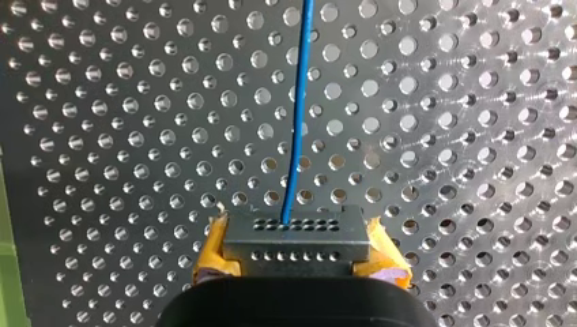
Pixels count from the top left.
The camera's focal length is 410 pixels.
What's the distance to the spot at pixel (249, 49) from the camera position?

around 23 cm

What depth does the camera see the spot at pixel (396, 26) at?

around 21 cm

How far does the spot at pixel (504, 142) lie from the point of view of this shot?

around 22 cm

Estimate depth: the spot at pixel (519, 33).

around 21 cm

